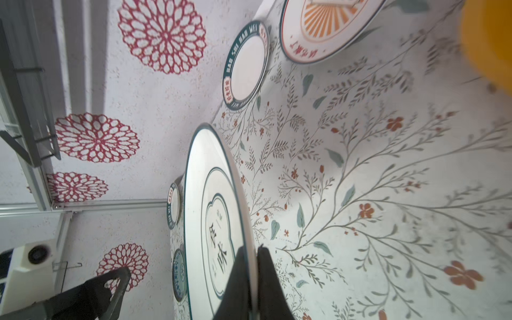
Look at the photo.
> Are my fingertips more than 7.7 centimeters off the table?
yes
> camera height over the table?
The camera is at 22.3 centimeters.
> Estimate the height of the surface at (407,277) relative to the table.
It's 0.0 centimeters up.
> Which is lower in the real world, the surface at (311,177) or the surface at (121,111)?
It's the surface at (311,177).
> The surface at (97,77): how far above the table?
Its height is 27.7 centimeters.
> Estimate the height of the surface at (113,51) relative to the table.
It's 25.2 centimeters up.
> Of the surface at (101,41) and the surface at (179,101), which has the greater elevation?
The surface at (101,41) is higher.
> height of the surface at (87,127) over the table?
It's 29.6 centimeters up.
